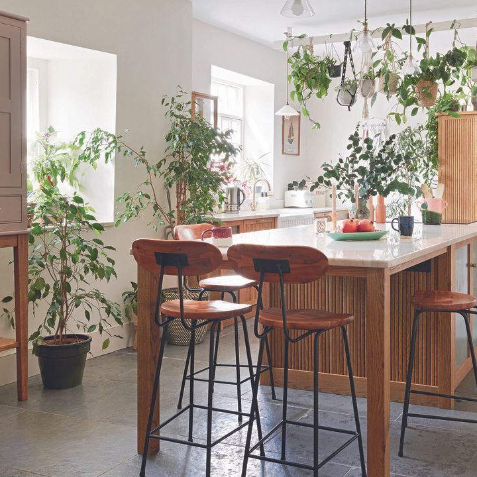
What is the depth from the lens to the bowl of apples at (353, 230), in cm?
346.5
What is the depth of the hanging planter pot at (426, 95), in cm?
387.9
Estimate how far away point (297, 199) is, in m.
7.996
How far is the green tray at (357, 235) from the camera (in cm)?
340.6
